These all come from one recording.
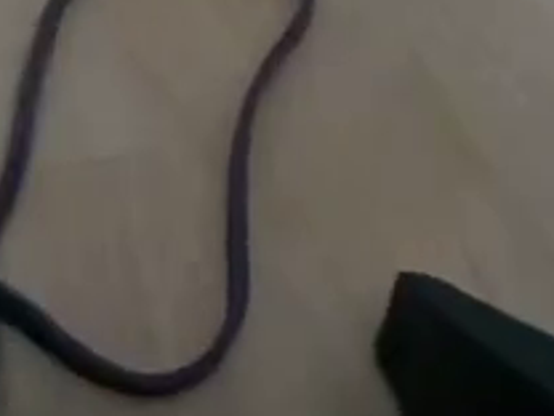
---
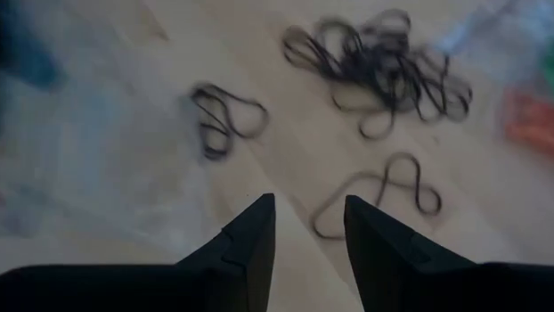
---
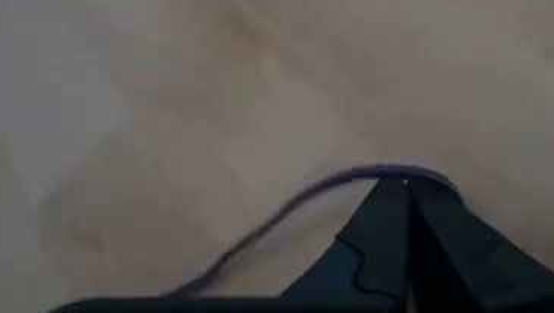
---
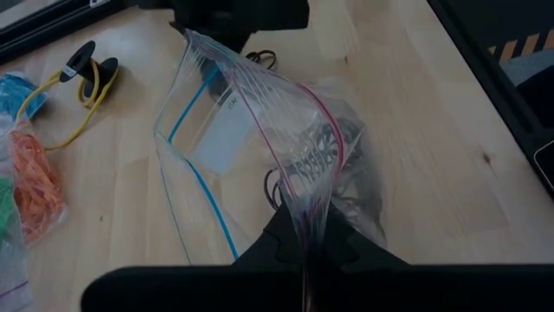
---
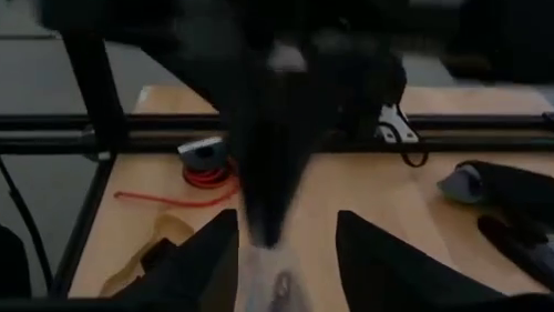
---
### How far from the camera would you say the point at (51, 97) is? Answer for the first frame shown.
4.0 inches

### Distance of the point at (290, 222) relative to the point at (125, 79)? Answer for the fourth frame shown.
15.3 inches

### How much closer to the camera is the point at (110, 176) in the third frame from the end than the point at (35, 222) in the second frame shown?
4.6 inches

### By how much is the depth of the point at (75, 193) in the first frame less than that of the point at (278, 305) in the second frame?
5.1 inches

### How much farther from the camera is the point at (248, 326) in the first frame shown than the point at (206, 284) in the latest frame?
1.8 inches

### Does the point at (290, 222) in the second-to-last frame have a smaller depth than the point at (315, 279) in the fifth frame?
yes

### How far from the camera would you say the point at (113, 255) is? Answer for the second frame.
9.6 inches

